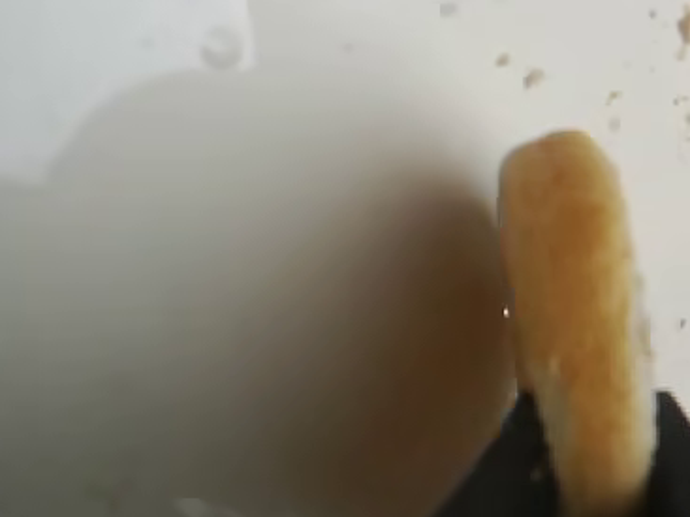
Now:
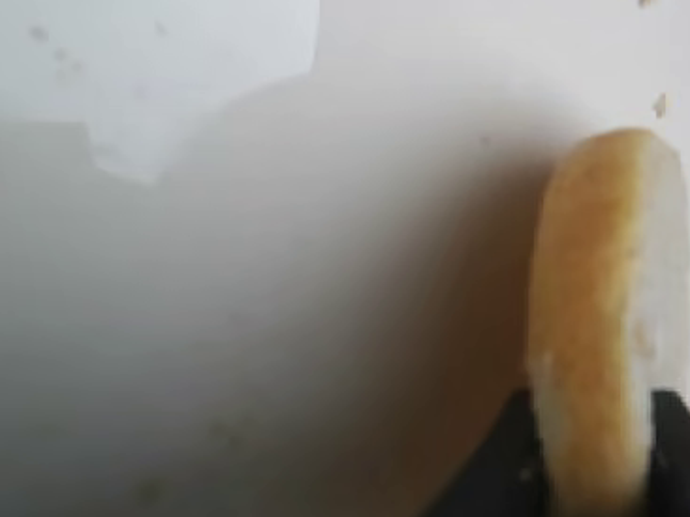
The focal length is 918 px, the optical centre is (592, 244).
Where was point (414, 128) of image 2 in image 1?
[301, 204]
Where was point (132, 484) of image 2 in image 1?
out of view
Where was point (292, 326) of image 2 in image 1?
[177, 393]
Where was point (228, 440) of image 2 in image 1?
[111, 505]
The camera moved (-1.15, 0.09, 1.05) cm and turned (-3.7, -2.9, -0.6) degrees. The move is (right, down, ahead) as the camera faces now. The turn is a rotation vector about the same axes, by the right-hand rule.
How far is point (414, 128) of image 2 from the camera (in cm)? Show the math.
Same point in image 1: (301, 204)
Lens distortion: small
Without the rotation = (301, 204) rotated by (3.7, 2.9, 0.6) degrees = (351, 143)
Disparity in x = 351 - 414 = -63 px
Pixels from centre = 351 - 592 = -241 px
Depth = (focal length * move right - pixels from centre * move ahead) / disparity = (918 * (-1.15) - (-241) * 1.05) / (-63) = (-1055.7 - (-253.05)) / (-63) = -802.65 / (-63) = 12.7 cm
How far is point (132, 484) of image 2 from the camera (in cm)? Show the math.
Same point in image 1: out of view, so can't triangulate
Depth by eye ≈ 11.2 cm
